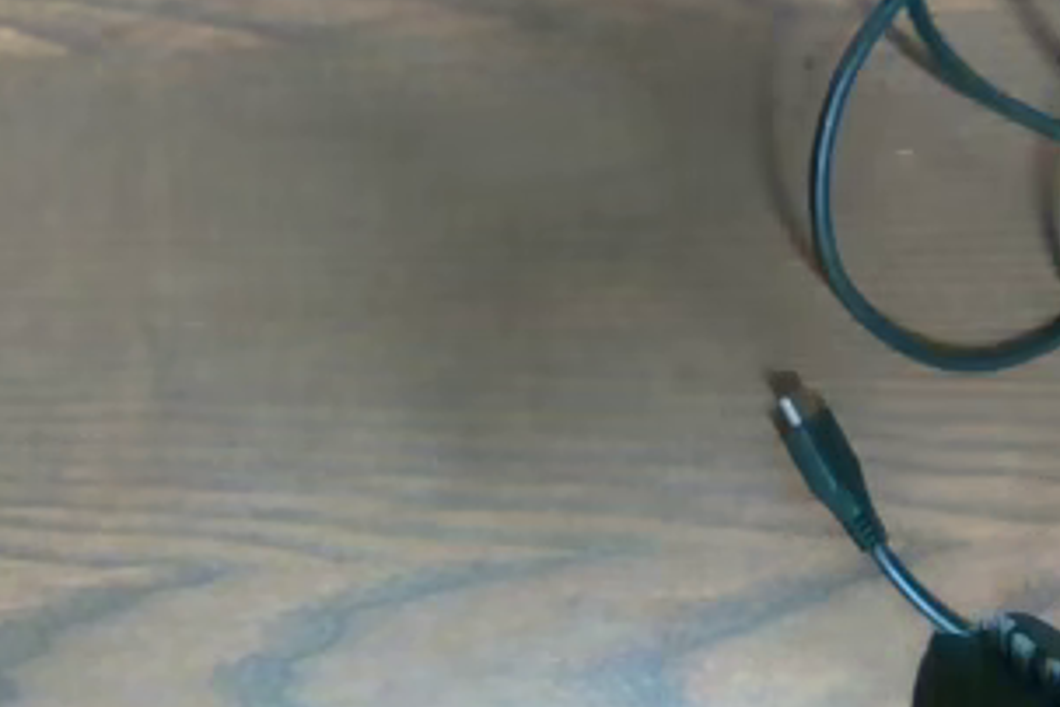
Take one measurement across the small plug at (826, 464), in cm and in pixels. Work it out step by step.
True size ~ 5.7 cm
Opposite edges: (781, 374), (867, 546)
Size in the image = sqrt((867 - 781)**2 + (546 - 374)**2) = 192 px
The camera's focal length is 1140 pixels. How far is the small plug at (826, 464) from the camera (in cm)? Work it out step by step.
Distance = focal length * true size / size in the image = 1140 * 5.7 / 192 = 33.8 cm
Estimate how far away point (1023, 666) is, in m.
0.09
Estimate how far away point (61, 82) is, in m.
0.41
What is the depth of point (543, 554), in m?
0.35
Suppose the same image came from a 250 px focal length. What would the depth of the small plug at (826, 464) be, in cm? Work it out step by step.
Distance = focal length * true size / size in the image = 250 * 5.7 / 192 = 7.4 cm
